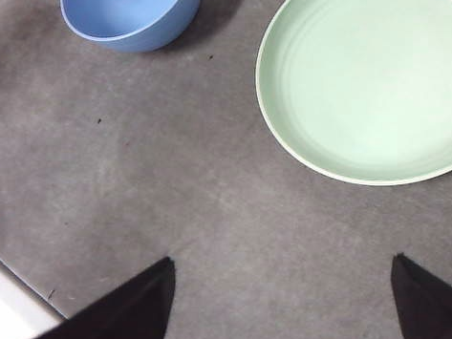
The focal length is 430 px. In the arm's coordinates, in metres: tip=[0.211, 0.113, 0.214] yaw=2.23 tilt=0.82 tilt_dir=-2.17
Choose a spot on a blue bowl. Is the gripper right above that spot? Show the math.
Blue bowl: pixel (134, 6)
Going straight down, the gripper lands at: (369, 317)
Error right in the picture ≈ -0.208 m
Error up in the picture ≈ 0.294 m
Picture right, in the arm's axes = (cos(yaw), sin(yaw)) = (cos(2.23), sin(2.23)) = (-0.612, 0.790)
Picture up, in the arm's axes = (-sin(yaw), cos(yaw)) = (-0.790, -0.612)
Move = error right × picture right + error up × picture up = -0.208 × (-0.612, 0.790) + 0.294 × (-0.790, -0.612) = (-0.105, -0.344) m
New position = tip + move = (0.211, 0.113) + (-0.105, -0.344) = (0.106, -0.231) m
Distance to move = √((-0.105)² + (-0.344)²) = 0.360 m
Lined up (within 0.02 m)? 0.360 ≥ 0.02, so no
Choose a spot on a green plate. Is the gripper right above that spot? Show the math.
Green plate: pixel (395, 63)
Going straight down, the gripper lands at: (369, 317)
Error right in the picture ≈ 0.034 m
Error up in the picture ≈ 0.190 m
Picture right, in the arm's axes = (cos(yaw), sin(yaw)) = (cos(2.23), sin(2.23)) = (-0.612, 0.790)
Picture up, in the arm's axes = (-sin(yaw), cos(yaw)) = (-0.790, -0.612)
Move = error right × picture right + error up × picture up = 0.034 × (-0.612, 0.790) + 0.190 × (-0.790, -0.612) = (-0.171, -0.089) m
New position = tip + move = (0.211, 0.113) + (-0.171, -0.089) = (0.040, 0.024) m
Distance to move = √((-0.171)² + (-0.089)²) = 0.193 m
Lined up (within 0.02 m)? 0.193 ≥ 0.02, so no
